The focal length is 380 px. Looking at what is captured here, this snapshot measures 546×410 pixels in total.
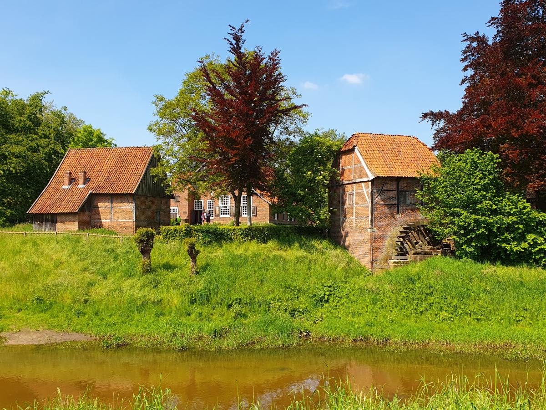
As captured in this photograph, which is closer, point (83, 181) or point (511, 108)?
point (511, 108)

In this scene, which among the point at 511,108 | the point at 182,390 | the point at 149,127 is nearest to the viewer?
the point at 182,390

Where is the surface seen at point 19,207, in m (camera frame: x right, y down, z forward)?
(-19.63, 0.23, 29.20)

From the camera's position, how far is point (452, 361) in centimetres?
1162

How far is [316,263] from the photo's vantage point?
62.0 feet

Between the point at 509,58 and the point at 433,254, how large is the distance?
10.4 metres

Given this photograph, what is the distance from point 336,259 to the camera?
19625 mm

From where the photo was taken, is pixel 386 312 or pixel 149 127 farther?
pixel 149 127

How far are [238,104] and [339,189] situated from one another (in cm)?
800

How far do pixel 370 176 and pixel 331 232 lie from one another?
4.96 m

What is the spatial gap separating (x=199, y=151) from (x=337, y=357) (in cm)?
1480

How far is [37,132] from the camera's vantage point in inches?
1193

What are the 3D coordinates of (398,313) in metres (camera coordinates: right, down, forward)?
(4.88, 4.21, 14.66)

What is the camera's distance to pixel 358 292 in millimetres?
15867

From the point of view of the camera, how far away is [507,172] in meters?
17.3

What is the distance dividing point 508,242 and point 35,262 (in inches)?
869

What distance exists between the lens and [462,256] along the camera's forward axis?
18.4 m

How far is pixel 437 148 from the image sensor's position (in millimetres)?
20125

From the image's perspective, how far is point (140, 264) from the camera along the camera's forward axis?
17703 millimetres

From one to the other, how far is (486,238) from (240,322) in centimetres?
1196

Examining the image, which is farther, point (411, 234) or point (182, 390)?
point (411, 234)

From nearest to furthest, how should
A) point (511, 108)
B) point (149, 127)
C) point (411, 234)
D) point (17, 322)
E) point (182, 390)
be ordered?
point (182, 390), point (17, 322), point (511, 108), point (411, 234), point (149, 127)

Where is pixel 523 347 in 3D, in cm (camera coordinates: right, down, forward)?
(810, 462, 1220)
